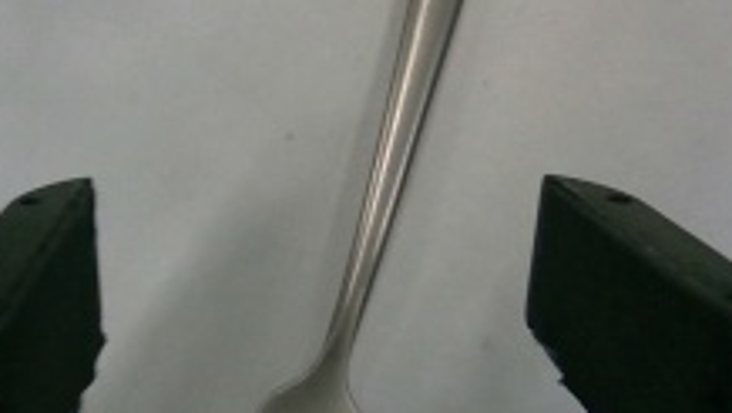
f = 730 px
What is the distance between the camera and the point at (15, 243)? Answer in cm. 7.4
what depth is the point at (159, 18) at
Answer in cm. 14.5
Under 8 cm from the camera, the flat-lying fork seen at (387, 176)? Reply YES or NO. NO
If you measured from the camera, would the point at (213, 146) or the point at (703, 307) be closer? point at (703, 307)
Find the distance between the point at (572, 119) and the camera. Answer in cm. 15.8
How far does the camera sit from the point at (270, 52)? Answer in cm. 14.9
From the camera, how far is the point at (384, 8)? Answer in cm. 15.4
